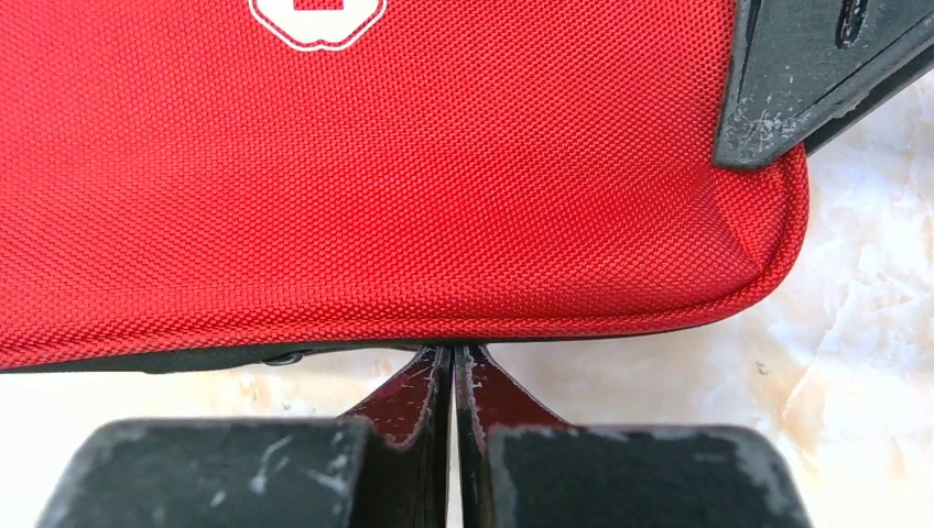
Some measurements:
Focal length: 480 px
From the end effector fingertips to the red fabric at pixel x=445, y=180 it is 50 mm.
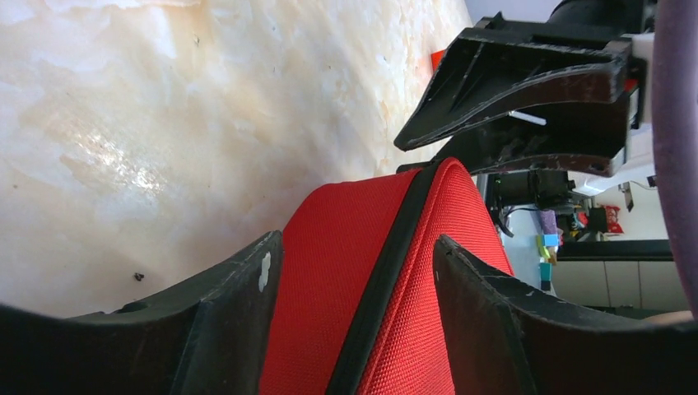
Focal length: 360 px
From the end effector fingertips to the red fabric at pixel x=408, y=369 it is 55 mm.
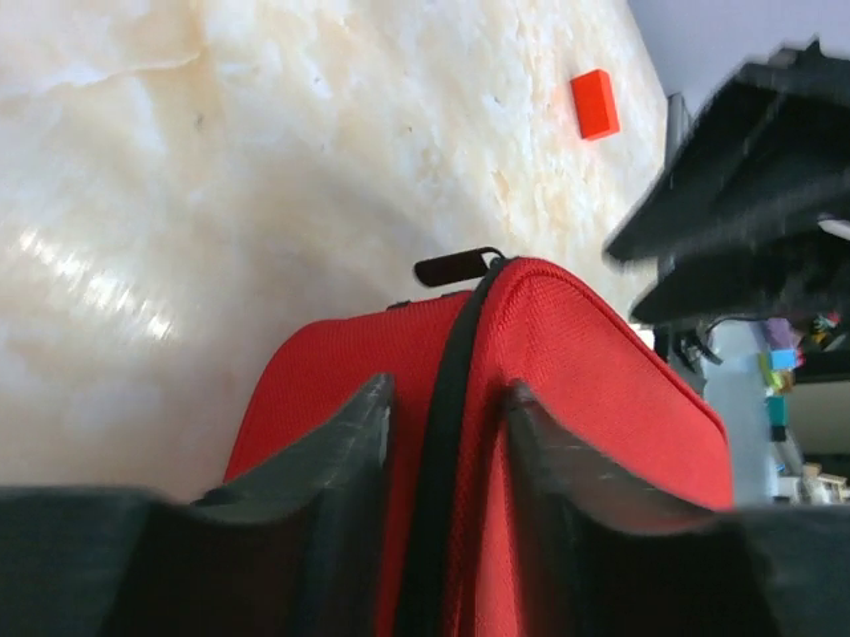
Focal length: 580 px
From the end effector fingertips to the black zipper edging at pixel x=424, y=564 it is 44 mm.
